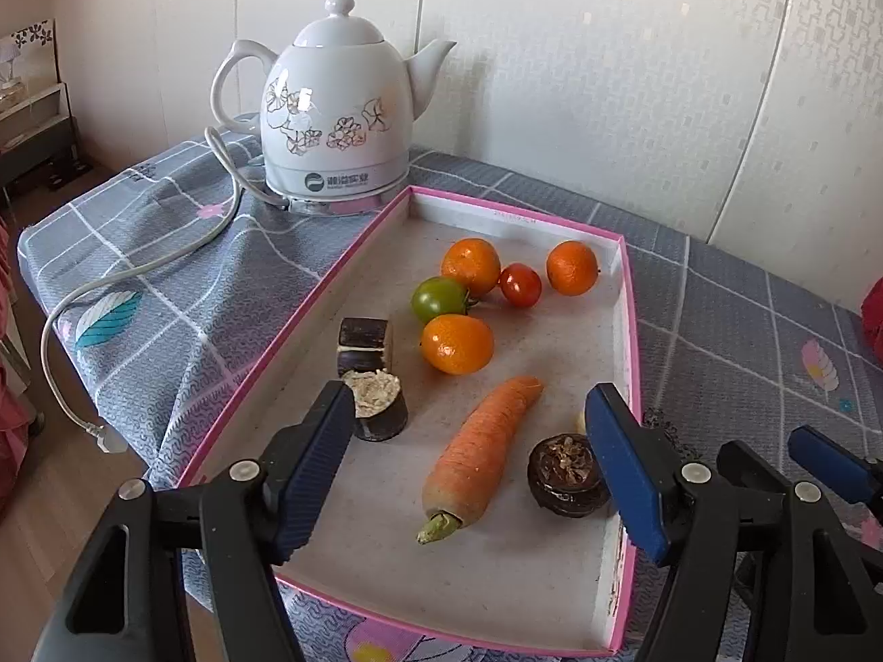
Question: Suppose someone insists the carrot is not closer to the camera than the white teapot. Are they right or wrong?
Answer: wrong

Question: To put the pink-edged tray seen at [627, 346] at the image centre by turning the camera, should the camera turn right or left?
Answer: right

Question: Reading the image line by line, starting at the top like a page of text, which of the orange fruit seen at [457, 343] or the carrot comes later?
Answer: the carrot

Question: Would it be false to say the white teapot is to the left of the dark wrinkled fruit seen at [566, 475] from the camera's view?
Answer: no

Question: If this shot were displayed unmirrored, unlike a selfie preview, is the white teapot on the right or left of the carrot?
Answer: left

